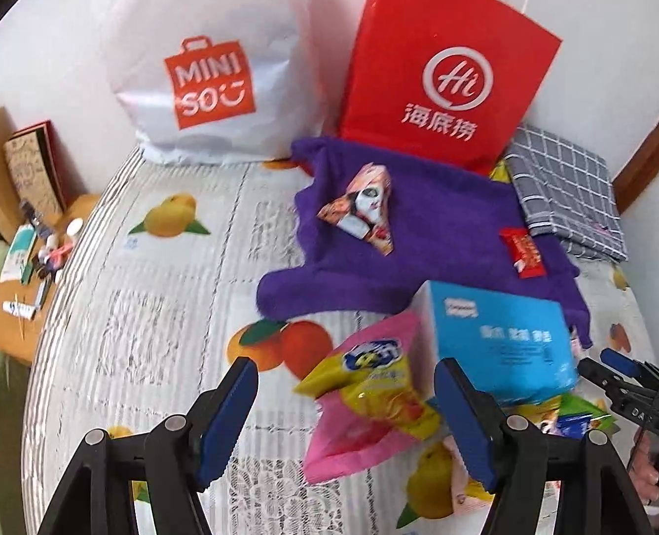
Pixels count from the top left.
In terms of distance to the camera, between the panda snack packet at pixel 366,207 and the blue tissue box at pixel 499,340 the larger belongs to the panda snack packet.
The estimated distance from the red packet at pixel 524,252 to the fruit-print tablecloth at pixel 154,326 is 39.8cm.
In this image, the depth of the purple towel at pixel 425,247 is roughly 31.3cm.
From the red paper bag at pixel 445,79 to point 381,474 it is 38.8cm.
